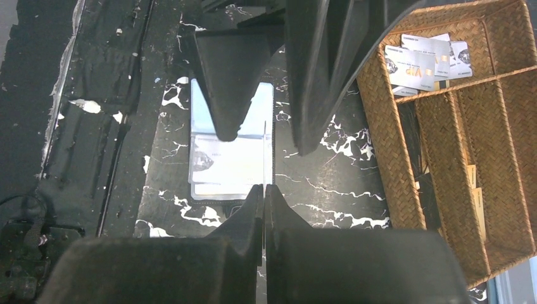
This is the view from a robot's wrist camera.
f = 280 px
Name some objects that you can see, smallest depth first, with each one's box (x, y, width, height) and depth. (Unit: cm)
- clear card holder: [189, 79, 85, 122], 31.8 cm
- woven wicker basket: [358, 0, 179, 287], 38.2 cm

